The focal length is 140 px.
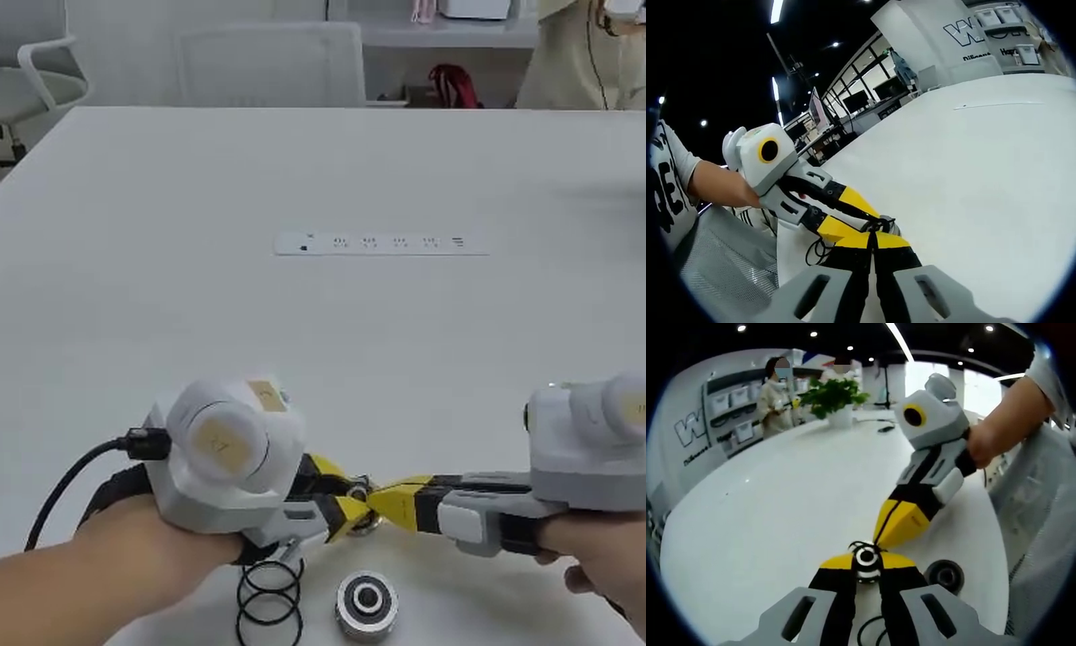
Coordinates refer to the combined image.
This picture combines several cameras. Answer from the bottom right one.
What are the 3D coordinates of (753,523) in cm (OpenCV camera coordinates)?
(-18.5, 5.9, 17.9)

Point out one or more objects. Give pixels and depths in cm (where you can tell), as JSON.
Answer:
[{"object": "thin black rubber ring", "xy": [859, 544]}, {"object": "small metal wheel", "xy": [867, 557], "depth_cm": 12.0}]

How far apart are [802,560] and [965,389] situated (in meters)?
5.606

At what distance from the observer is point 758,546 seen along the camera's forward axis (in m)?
0.145

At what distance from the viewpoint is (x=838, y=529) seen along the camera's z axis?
0.174m

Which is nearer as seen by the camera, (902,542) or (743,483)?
(902,542)

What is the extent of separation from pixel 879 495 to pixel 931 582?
0.153 metres

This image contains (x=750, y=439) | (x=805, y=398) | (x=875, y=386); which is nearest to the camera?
(x=805, y=398)

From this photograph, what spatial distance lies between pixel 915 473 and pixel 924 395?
0.290 ft

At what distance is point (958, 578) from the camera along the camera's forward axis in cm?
8.8

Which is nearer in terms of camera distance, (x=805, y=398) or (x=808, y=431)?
(x=805, y=398)

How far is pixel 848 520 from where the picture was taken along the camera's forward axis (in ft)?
0.608

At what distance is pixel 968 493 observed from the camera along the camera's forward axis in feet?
0.694

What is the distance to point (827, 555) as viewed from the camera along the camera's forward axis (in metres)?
0.143

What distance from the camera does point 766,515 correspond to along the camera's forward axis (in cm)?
19.5

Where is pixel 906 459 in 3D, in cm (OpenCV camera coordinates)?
(10.1, -7.0, 33.1)

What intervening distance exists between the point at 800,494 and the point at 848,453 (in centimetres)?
19.1

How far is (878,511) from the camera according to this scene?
0.197 meters
